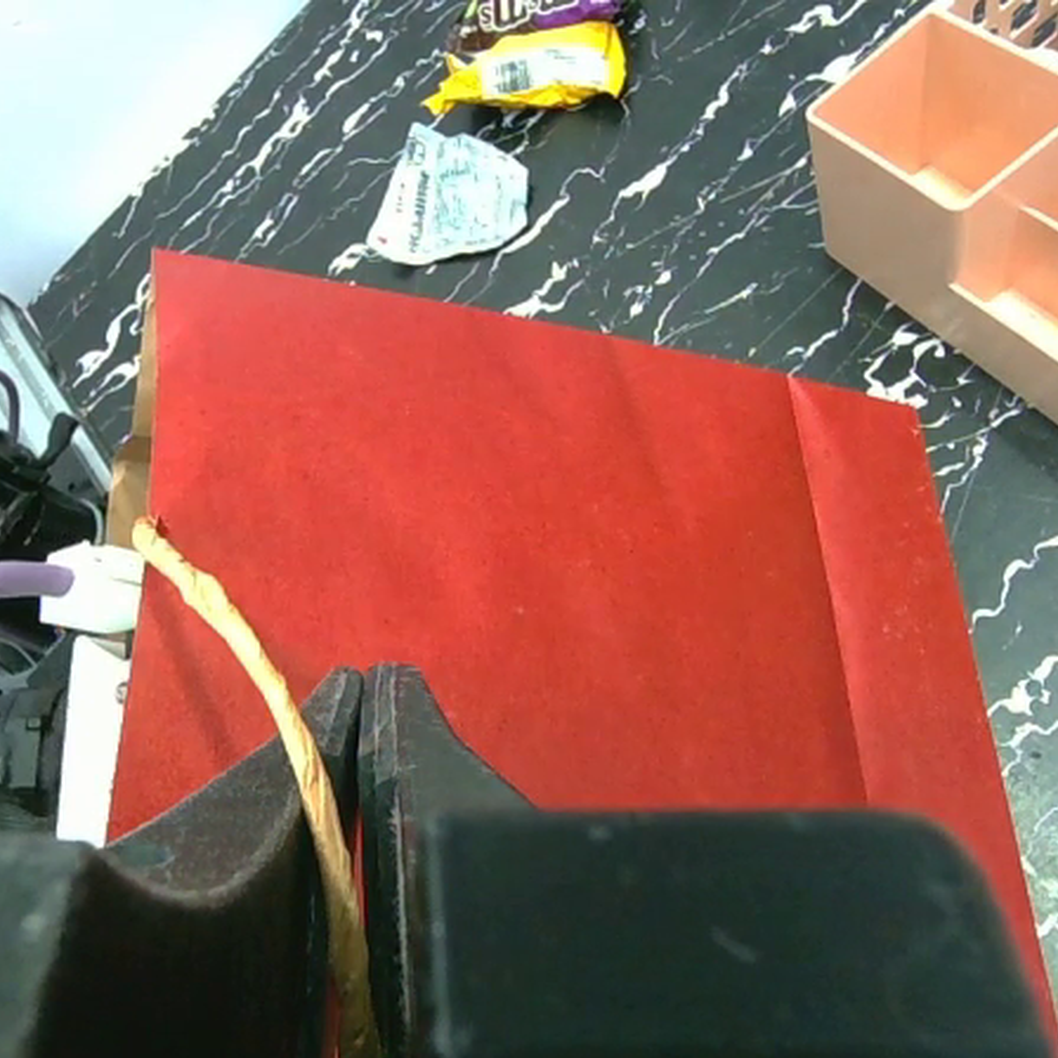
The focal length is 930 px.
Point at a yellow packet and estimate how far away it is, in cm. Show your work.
Pixel: (553, 69)
Edges: (437, 90), (621, 56)
Apparent size = √((621 − 437)² + (90 − 56)²) = 187 px
Physical size ≈ 11.1 cm
Distance from the camera = focal length × physical size / apparent size = 930 × 11.1 / 187 = 55.2 cm
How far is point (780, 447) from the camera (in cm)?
27.2
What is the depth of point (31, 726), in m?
0.27
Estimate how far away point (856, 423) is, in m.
0.30
